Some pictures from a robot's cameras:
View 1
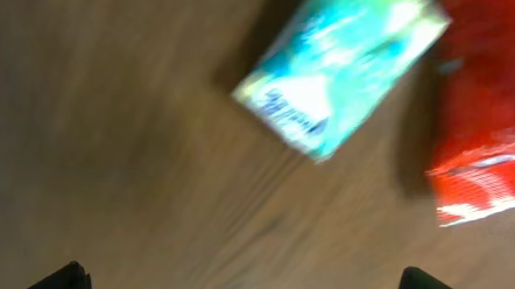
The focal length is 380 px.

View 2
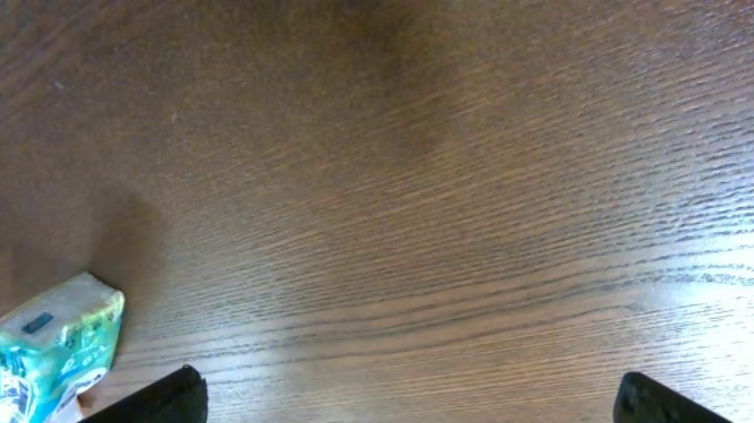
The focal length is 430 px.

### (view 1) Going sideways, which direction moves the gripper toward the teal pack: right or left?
right

